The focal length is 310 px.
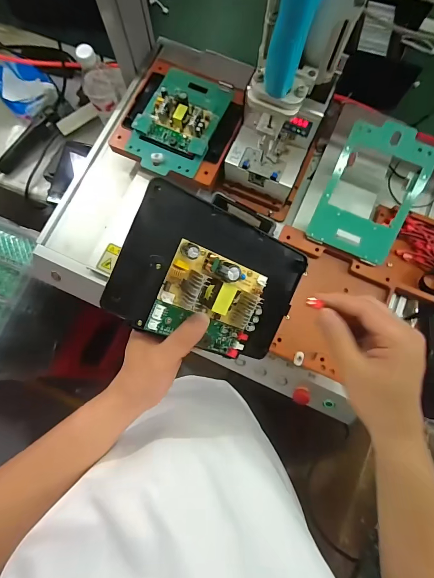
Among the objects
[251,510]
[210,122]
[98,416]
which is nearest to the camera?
[251,510]

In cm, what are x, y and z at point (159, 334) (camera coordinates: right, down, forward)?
(-5.4, 4.3, 28.7)

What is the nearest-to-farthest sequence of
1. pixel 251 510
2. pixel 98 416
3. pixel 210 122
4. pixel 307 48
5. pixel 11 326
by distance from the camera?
1. pixel 251 510
2. pixel 98 416
3. pixel 307 48
4. pixel 210 122
5. pixel 11 326

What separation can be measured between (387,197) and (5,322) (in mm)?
826

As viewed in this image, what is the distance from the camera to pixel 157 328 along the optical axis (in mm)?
283

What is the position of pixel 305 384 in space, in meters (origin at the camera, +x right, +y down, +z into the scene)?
(0.152, 0.163, 0.524)

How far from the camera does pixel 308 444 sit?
0.907 meters

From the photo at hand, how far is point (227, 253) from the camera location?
30.4cm

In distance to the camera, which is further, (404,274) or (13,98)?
(13,98)

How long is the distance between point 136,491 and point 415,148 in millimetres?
571

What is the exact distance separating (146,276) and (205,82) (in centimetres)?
45.2

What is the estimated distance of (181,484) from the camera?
0.279m

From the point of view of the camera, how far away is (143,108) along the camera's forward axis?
0.539 metres

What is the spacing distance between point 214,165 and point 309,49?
225 mm

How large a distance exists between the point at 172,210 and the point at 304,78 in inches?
9.10

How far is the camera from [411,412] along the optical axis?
0.269 meters

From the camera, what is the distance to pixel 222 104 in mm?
547

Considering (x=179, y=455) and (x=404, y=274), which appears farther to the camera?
(x=404, y=274)

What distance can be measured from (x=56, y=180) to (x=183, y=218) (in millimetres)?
606

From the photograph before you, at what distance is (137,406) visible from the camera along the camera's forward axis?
295 millimetres

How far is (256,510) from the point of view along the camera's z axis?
27.2 centimetres

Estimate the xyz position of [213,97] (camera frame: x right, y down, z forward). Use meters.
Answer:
(-0.006, -0.343, 0.547)

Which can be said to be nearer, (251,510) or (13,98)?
(251,510)
